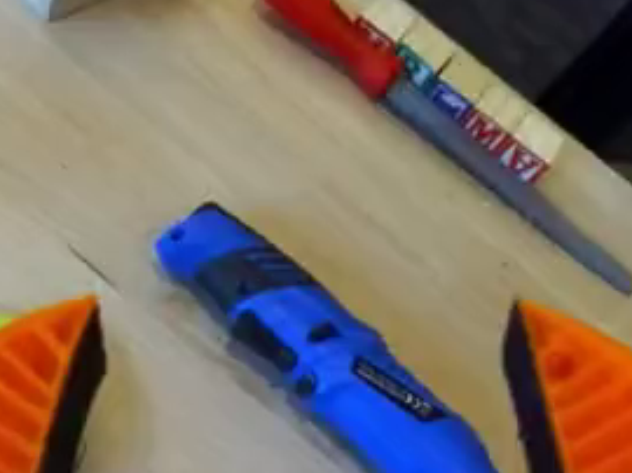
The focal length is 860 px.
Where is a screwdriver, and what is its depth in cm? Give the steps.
Location: (328, 357)
Endpoints: (308, 415), (380, 337)
Span in pixels = √((380 − 308)² + (415 − 337)²) = 106 px
Physical span ≈ 5.0 cm
Depth = focal length × physical span / span in pixels = 860 × 5.0 / 106 = 40.6 cm
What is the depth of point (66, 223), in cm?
42.7
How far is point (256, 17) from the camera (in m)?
0.54
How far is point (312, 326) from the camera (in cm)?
40.4
